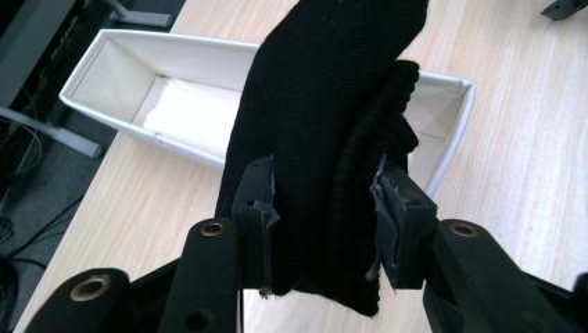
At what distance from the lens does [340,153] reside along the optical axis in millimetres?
88

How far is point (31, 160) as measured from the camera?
165.9cm

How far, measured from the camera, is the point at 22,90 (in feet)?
5.600

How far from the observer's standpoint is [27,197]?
1.563m

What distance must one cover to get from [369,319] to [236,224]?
8.69 inches

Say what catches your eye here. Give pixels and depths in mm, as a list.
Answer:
- white box (126, 77): 400 mm
- cloth (326, 139): 87 mm

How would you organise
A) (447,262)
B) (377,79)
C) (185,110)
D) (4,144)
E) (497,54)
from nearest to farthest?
(447,262) < (377,79) < (497,54) < (185,110) < (4,144)

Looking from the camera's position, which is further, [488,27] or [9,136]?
[9,136]

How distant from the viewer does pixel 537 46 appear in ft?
0.897

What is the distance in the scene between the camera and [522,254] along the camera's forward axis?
22.7 cm

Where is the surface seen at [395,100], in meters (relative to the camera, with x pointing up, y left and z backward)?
(0.020, -0.031, -0.092)

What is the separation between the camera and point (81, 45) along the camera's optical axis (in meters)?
1.921

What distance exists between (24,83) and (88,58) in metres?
1.928

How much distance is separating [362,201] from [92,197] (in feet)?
1.476

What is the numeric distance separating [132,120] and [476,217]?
43.5cm

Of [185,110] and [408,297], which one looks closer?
[408,297]

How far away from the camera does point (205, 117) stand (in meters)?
0.383

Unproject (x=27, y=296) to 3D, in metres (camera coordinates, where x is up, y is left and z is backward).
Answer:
(-0.579, 1.194, -1.338)
